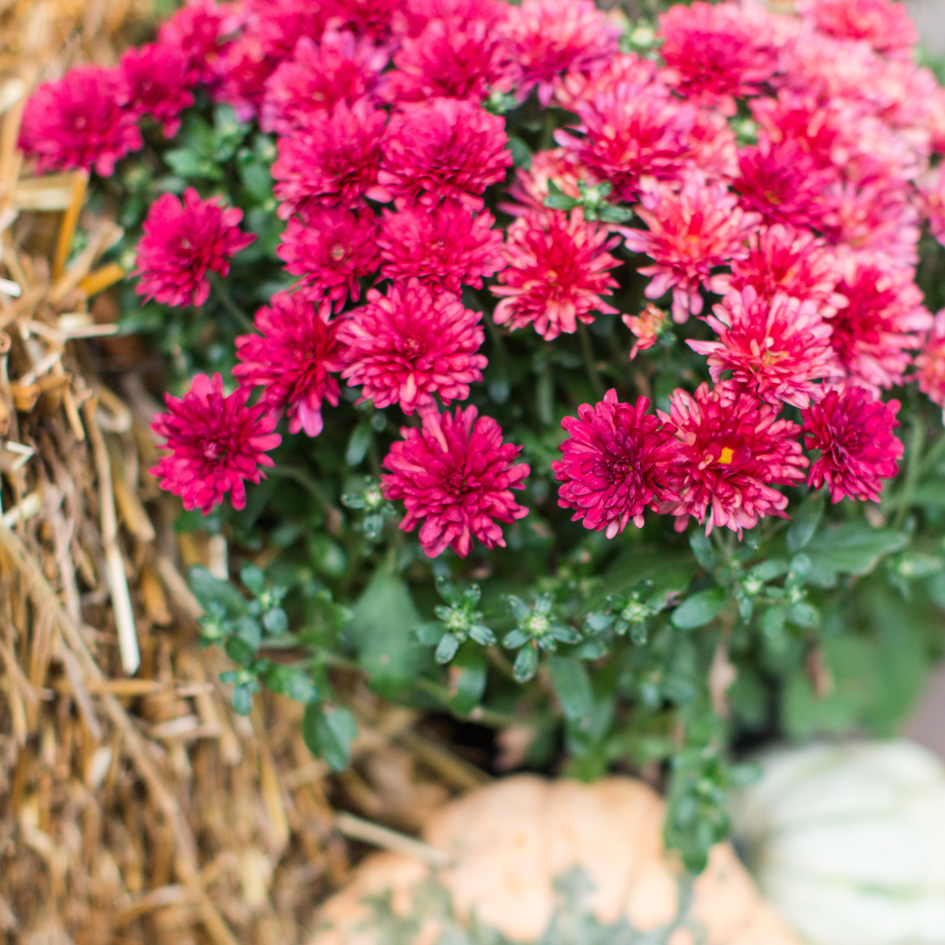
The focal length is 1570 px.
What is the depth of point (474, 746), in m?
0.56
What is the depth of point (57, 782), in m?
0.48
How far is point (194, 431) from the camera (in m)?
0.40
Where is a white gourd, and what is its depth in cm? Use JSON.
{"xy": [883, 873], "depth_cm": 53.8}
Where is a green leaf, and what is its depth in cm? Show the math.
Pixel: (385, 635)
Edges: (380, 568), (394, 696)
Size in pixels = √((394 − 380)² + (696 − 568)²) = 129 px
Physical size ≈ 3.6 cm
Depth = focal length × physical size ÷ size in pixels = 1570 × 3.6 ÷ 129 = 43.8 cm
